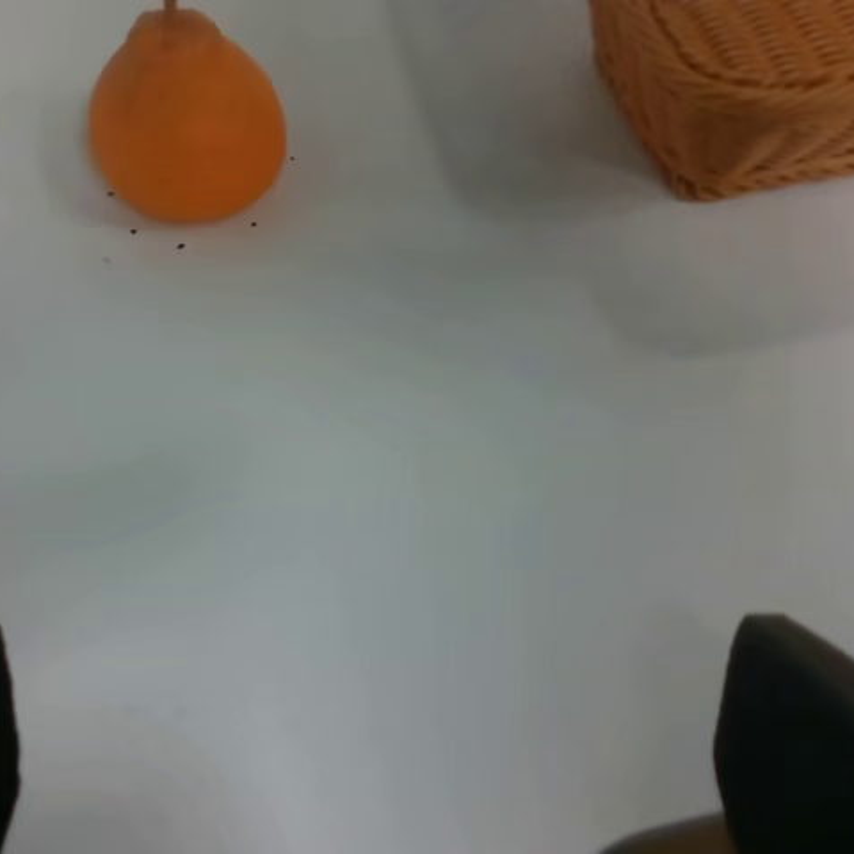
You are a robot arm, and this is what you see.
How far should the hand move laterally to line up with the orange, in centimeters?
6.1 to the left

In the approach direction, what's the distance between the fingertips and the orange, in centimeters? Digits only.
34.0

